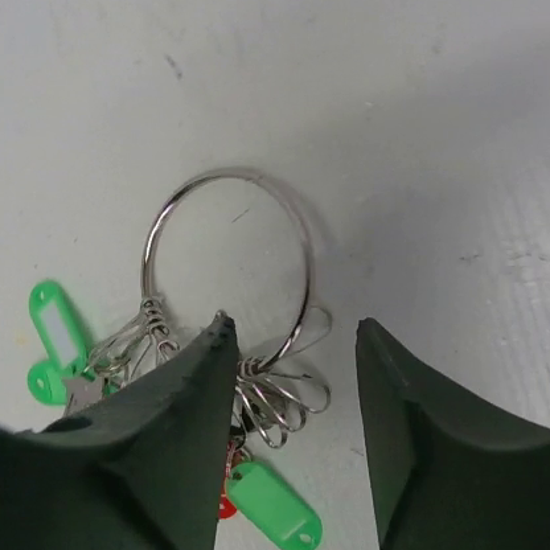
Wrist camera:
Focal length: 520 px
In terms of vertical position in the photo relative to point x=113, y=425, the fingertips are further up.
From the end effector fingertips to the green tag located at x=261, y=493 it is 105 mm.
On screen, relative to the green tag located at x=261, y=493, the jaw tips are higher.
